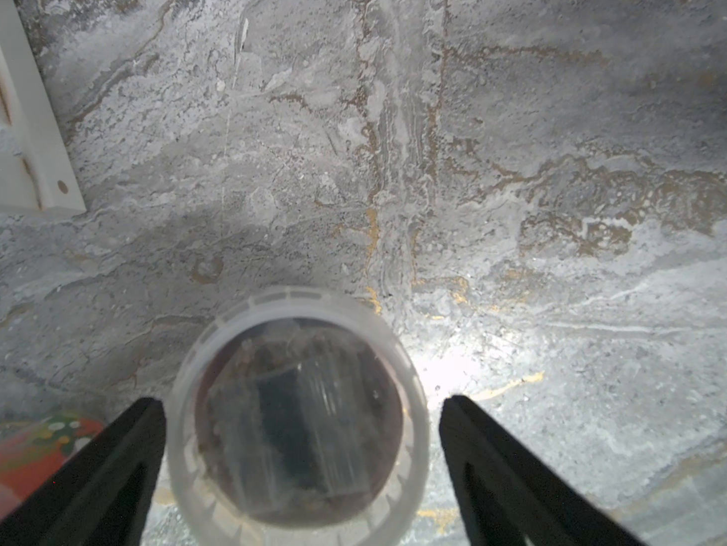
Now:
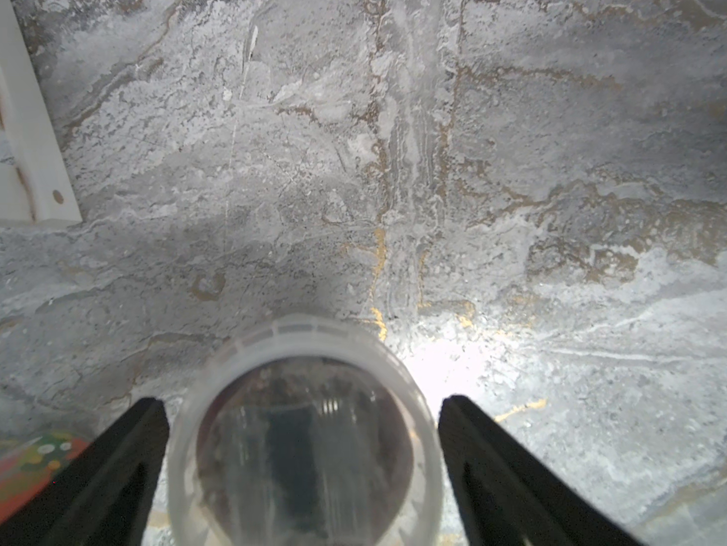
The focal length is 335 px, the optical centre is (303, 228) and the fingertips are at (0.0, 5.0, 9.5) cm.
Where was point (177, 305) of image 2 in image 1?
[178, 289]
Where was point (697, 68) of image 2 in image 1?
[685, 39]
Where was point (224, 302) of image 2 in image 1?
[222, 284]
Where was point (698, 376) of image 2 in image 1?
[698, 347]
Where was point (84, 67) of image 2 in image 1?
[85, 65]
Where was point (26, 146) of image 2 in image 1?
[31, 139]
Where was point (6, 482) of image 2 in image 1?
[20, 453]
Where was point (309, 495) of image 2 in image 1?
[304, 453]
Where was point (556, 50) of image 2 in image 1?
[541, 28]
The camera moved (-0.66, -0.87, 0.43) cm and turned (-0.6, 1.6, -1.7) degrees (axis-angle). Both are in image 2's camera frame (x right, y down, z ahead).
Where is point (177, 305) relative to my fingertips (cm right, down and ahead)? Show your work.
Same point in image 1: (178, 289)
Lens distortion: small
With the camera's turn undone = (178, 289) rotated by (0.6, -1.6, 1.7) degrees = (166, 282)
Shift in y = 282 - 305 = -23 px
Pixels from centre = 282 - 228 = 54 px
Depth = (focal length * move down - pixels from centre * move ahead) / shift = (335 * (-0.87) - 54 * 0.43) / (-23) = (-291.45 - 23.22) / (-23) = -314.67 / (-23) = 13.7 cm
Right of the camera: about -5.1 cm
Down from the camera: about 3.0 cm
From the fingertips = (right, down, depth) - fingertips = (-5.1, 3.0, 13.7) - (0.0, 5.0, 9.5) = (-5.1, -2.0, 4.2) cm
Between the fingers? no
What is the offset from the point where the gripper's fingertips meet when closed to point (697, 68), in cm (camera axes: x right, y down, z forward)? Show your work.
Same point in image 1: (685, 39)
Lens distortion: small
With the camera's turn undone = (685, 39) rotated by (0.6, -1.6, 1.7) degrees = (671, 51)
Shift in x = 671 - 697 = -26 px
Pixels from centre = 671 - 303 = 368 px
Depth = (focal length * move right - pixels from centre * move ahead) / shift = (335 * (-0.66) - 368 * 0.43) / (-26) = (-221.1 - 158.24) / (-26) = -379.34 / (-26) = 14.6 cm
Right of the camera: about 17.3 cm
Down from the camera: about -6.5 cm
From the fingertips = (right, down, depth) - fingertips = (17.3, -6.5, 14.6) - (0.0, 5.0, 9.5) = (17.3, -11.5, 5.1) cm
Between the fingers? no
